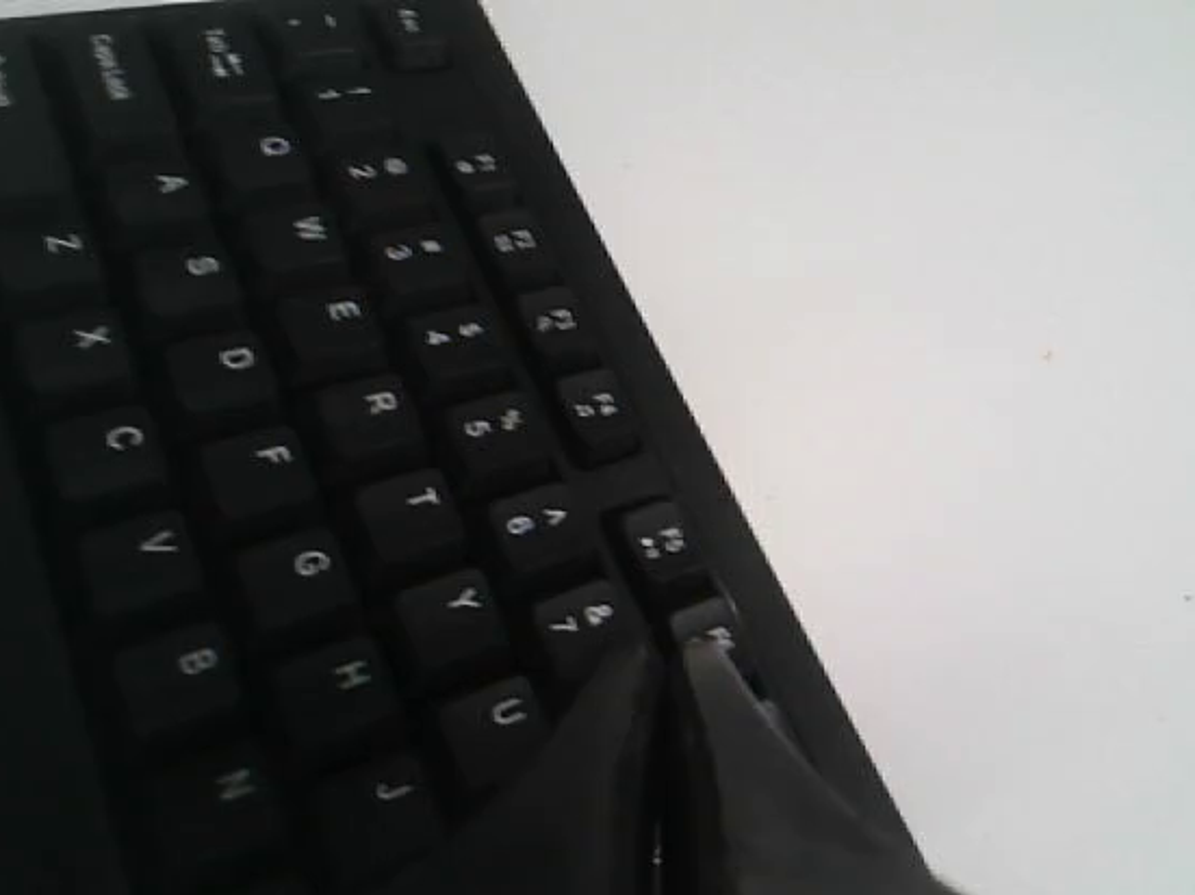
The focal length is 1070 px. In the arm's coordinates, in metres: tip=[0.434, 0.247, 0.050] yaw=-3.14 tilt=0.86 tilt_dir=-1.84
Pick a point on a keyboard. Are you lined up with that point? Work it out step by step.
Keyboard: at (332, 454)
Going straight down, the gripper lands at: (524, 854)
Error right in the picture ≈ -0.040 m
Error up in the picture ≈ 0.056 m
Picture right, in the arm's axes = (cos(yaw), sin(yaw)) = (cos(-3.14), sin(-3.14)) = (-1.000, -0.002)
Picture up, in the arm's axes = (-sin(yaw), cos(yaw)) = (0.002, -1.000)
Move = error right × picture right + error up × picture up = -0.040 × (-1.000, -0.002) + 0.056 × (0.002, -1.000) = (0.040, -0.056) m
Goal = tip + move = (0.434, 0.247) + (0.040, -0.056) = (0.474, 0.191) m
Length of the move = √(0.040² + (-0.056)²) = 0.069 m
Lined up (within 0.02 m)? 0.069 ≥ 0.02, so no
